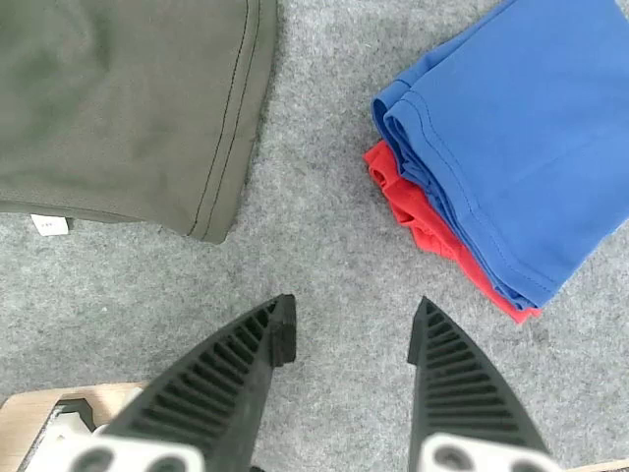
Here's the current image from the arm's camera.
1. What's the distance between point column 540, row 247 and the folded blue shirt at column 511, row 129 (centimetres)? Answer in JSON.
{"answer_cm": 7.0}
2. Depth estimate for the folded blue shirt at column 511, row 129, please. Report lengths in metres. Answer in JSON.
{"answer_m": 0.250}
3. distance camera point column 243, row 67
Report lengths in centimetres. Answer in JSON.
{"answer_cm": 24.6}
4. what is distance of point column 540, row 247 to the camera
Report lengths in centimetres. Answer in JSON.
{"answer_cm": 25.7}
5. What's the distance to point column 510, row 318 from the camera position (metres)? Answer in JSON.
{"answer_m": 0.298}
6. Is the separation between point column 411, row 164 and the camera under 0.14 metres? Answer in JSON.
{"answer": false}
